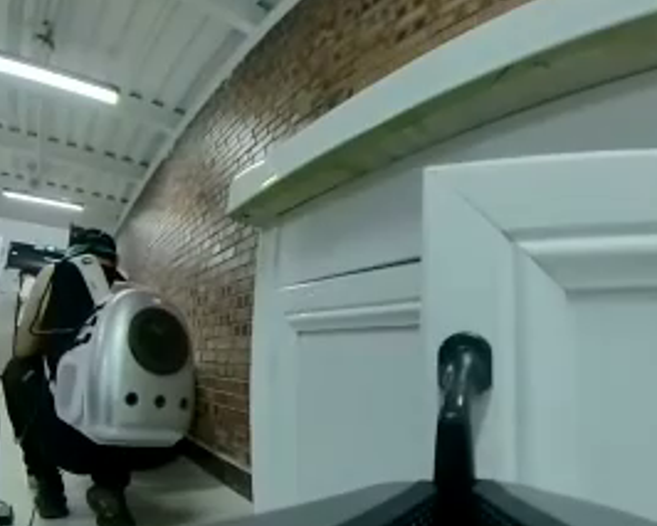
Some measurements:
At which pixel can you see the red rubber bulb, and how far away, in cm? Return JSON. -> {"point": null, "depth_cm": null}
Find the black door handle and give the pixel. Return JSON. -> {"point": [458, 465]}
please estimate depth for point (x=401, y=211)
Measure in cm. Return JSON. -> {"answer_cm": 30.0}
